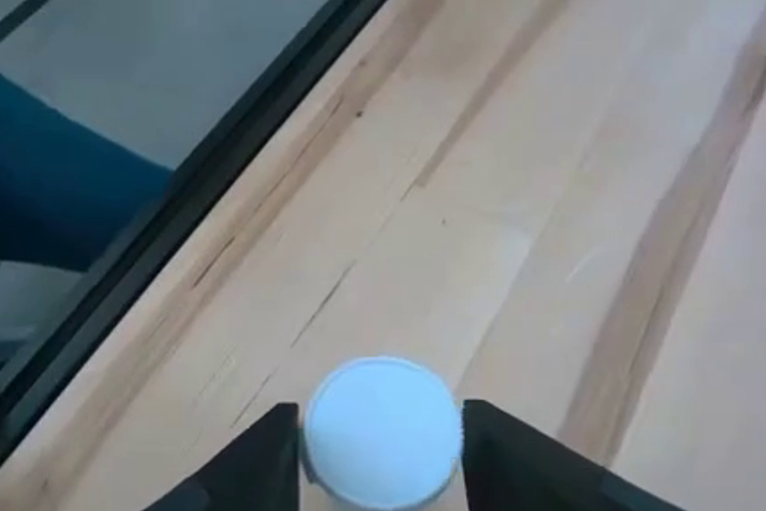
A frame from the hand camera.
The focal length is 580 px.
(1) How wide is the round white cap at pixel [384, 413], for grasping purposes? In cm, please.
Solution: Around 2.6cm across.
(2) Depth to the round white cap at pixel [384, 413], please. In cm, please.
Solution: Close to 9.9cm.
